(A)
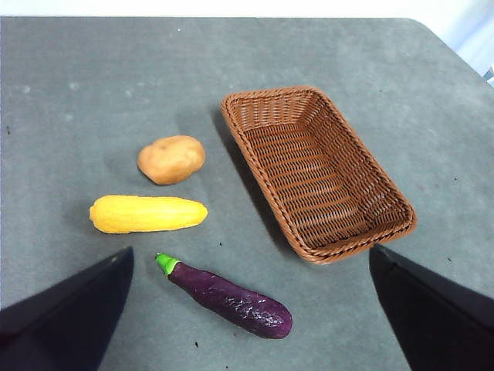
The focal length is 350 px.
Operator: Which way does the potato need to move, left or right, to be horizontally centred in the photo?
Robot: right
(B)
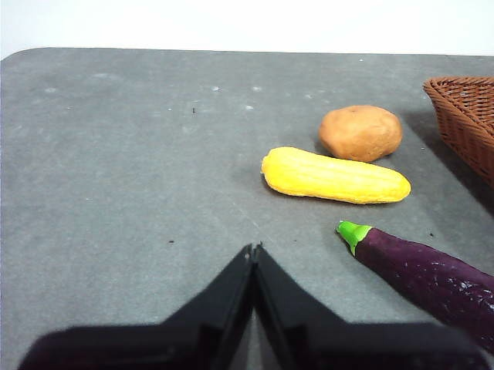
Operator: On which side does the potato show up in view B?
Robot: right
